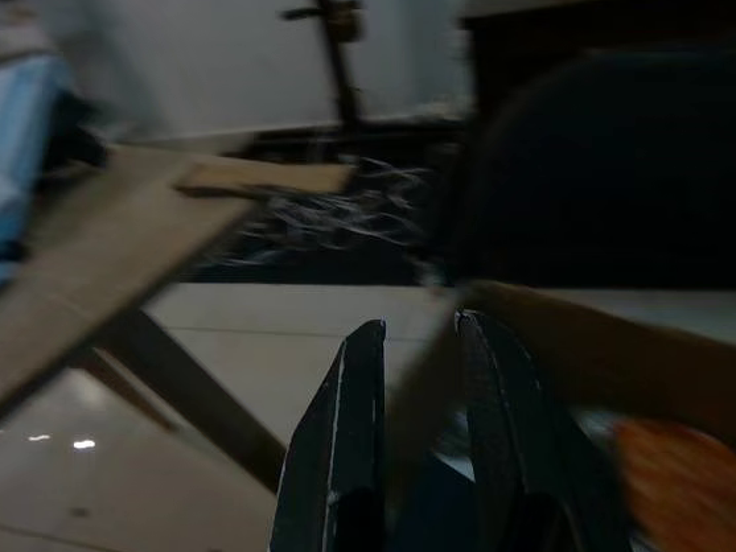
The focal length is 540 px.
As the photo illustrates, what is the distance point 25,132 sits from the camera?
442 millimetres

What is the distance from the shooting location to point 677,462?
35.9 centimetres

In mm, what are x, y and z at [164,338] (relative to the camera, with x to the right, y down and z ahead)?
(-186, 58, 495)

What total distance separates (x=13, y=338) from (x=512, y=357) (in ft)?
1.057

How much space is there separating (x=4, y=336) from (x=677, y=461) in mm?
433

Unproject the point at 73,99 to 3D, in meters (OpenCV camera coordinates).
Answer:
(-0.275, -0.165, 0.499)

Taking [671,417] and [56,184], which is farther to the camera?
[56,184]

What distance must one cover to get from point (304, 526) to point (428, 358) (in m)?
0.395

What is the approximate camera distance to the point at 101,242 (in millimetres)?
382

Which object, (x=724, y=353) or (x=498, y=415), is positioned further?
(x=724, y=353)

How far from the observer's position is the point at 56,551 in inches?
38.30

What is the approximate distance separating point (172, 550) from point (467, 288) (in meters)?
0.759

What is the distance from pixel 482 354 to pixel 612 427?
1.261 ft

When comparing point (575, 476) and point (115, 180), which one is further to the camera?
point (115, 180)

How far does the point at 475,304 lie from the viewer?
477 millimetres

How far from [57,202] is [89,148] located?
0.074 metres

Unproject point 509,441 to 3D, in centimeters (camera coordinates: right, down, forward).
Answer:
(1.9, 2.2, 7.2)

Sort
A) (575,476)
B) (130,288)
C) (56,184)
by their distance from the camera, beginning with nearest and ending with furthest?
(575,476) → (130,288) → (56,184)

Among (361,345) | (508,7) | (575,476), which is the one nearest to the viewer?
(575,476)

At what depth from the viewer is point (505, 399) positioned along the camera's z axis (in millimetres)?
77

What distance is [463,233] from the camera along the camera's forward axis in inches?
21.07

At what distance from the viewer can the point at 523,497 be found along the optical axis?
0.213 ft

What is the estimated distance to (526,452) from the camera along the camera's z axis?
69 millimetres
